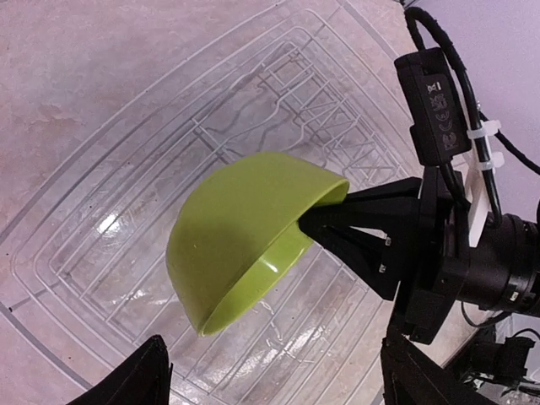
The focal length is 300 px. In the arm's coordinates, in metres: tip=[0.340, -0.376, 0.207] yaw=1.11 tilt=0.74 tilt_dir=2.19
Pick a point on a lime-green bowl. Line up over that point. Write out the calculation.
Lime-green bowl: at (237, 240)
Where the gripper would land: (193, 292)
Error right in the picture ≈ -0.004 m
Error up in the picture ≈ 0.040 m
Picture right, in the arm's axes = (cos(yaw), sin(yaw)) = (cos(1.11), sin(1.11)) = (0.445, 0.896)
Picture up, in the arm's axes = (-sin(yaw), cos(yaw)) = (-0.896, 0.445)
Move = error right × picture right + error up × picture up = -0.004 × (0.445, 0.896) + 0.040 × (-0.896, 0.445) = (-0.038, 0.014) m
Goal = tip + move = (0.340, -0.376) + (-0.038, 0.014) = (0.302, -0.362) m
Length of the move = √((-0.038)² + 0.014²) = 0.040 m
Already lined up (within 0.02 m)? 0.040 ≥ 0.02, so no
